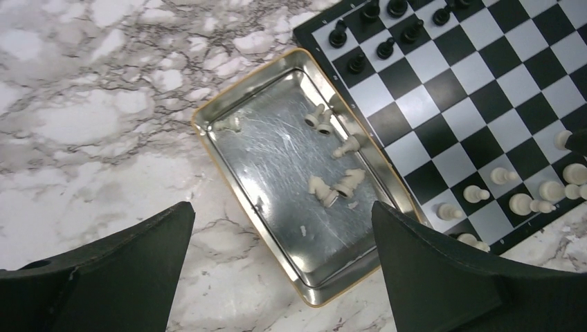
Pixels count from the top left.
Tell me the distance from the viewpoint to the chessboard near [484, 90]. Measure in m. Approx. 0.281 m
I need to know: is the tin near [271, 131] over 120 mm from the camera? Yes
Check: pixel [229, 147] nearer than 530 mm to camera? Yes
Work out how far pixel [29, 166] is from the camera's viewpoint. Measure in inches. Approx. 11.3 in
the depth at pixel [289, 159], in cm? Approx. 28.8 cm
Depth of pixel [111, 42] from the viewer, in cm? Approx. 29.6 cm
